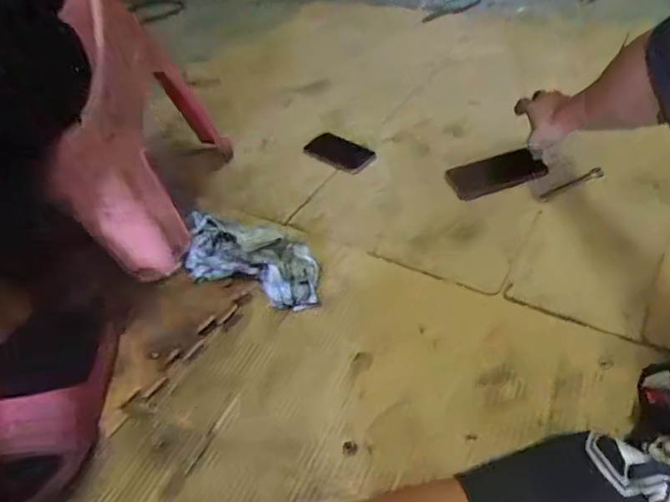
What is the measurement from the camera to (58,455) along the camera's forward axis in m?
0.58

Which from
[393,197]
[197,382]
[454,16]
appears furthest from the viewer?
[454,16]

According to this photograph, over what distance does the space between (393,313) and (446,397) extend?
0.14 meters

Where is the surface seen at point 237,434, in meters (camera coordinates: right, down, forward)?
(-0.108, 0.209, 0.588)

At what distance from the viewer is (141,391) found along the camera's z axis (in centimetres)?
65.3

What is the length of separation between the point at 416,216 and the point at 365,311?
19.4 cm

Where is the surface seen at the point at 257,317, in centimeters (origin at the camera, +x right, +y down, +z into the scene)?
(-10.2, 9.0, 69.5)

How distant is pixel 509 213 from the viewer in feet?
2.42

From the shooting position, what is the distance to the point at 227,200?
0.87m

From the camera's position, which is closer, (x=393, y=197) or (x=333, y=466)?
(x=333, y=466)

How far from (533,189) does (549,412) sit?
371 mm

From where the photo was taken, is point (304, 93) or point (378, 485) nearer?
point (378, 485)

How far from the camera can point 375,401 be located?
586 millimetres

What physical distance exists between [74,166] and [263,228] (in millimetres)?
266

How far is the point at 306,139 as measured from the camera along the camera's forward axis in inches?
39.22

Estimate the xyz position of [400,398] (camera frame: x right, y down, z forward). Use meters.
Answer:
(0.078, 0.174, 0.581)

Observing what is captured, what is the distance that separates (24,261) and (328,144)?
19.42 inches

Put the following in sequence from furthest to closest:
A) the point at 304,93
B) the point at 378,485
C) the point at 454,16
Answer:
the point at 454,16, the point at 304,93, the point at 378,485

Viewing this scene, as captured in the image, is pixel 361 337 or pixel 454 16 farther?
pixel 454 16

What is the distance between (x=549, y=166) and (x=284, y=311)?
1.559ft

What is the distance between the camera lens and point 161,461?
58.7cm

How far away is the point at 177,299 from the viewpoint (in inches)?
29.09

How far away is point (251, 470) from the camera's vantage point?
55.4 cm
